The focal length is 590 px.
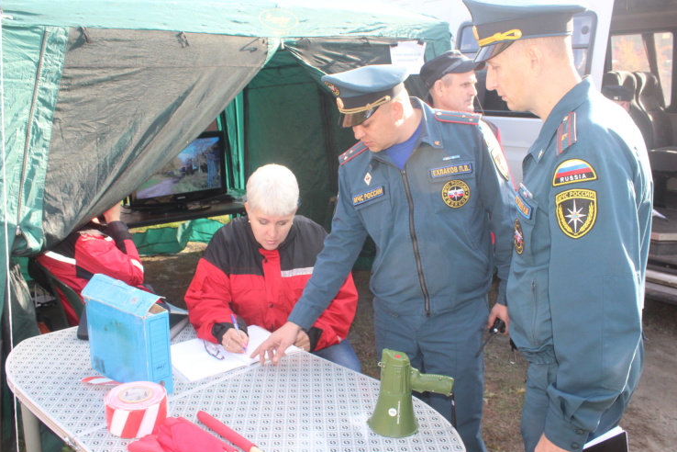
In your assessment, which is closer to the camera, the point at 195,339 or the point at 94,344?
the point at 94,344

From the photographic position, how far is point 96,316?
5.60ft

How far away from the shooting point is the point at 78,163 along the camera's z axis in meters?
2.73

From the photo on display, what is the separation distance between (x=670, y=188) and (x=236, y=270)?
440 centimetres

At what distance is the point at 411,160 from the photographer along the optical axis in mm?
1958

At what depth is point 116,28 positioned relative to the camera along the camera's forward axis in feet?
9.10

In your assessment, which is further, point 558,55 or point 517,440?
point 517,440

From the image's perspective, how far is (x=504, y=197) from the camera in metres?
1.97

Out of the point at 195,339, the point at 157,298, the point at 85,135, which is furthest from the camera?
the point at 85,135

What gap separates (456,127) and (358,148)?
0.35m

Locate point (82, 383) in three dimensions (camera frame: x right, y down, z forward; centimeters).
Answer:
(-75, 46, 171)

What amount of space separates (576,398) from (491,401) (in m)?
2.04

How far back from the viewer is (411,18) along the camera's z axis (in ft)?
12.9

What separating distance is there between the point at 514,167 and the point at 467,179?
8.28 ft

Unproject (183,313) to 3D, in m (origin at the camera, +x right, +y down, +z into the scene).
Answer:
(-0.60, 0.34, 2.27)

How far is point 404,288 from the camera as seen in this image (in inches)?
79.1

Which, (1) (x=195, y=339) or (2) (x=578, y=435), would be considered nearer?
(2) (x=578, y=435)

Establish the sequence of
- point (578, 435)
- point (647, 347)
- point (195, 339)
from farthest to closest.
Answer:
point (647, 347) → point (195, 339) → point (578, 435)

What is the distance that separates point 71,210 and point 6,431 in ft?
3.29

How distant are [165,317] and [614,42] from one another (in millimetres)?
5308

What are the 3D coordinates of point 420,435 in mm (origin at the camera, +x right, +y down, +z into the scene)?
(202, 515, 1433)

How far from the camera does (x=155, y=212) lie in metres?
4.48

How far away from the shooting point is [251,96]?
5283mm
